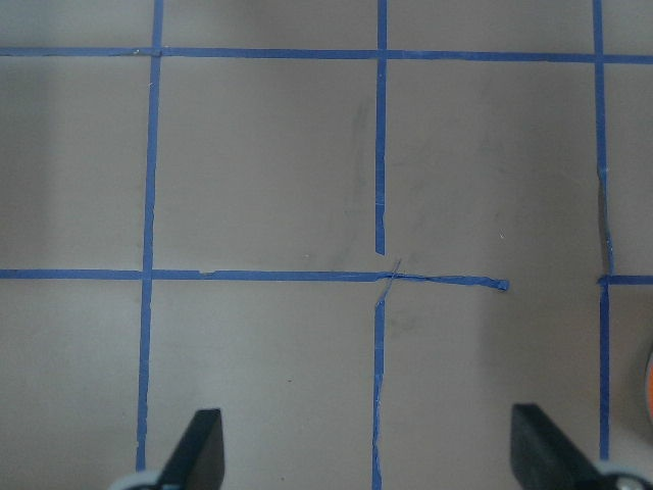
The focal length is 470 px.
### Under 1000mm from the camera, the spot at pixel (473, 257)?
yes

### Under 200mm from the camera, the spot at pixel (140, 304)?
no

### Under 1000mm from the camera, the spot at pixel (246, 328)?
yes

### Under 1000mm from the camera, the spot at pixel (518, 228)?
yes

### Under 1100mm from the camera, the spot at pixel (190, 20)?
yes

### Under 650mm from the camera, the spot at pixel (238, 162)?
yes

